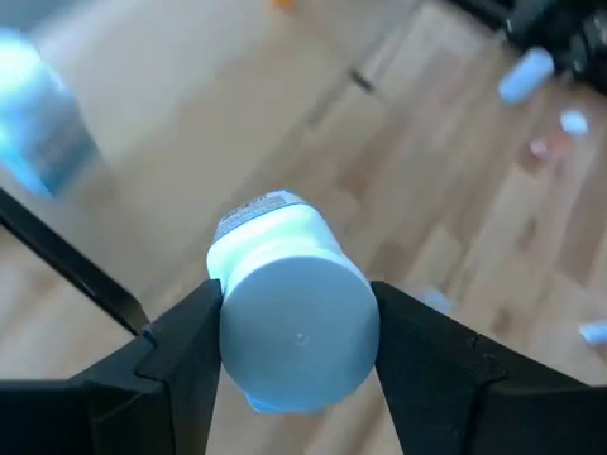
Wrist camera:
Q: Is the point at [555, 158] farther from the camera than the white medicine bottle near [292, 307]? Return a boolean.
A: true
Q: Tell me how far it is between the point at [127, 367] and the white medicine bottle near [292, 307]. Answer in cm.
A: approx. 4.0 cm
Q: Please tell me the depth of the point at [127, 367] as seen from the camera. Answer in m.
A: approx. 0.059 m
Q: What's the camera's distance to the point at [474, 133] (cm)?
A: approx. 54.6 cm
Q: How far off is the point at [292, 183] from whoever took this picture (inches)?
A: approx. 18.0 in
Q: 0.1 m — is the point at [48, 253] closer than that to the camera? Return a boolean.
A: false
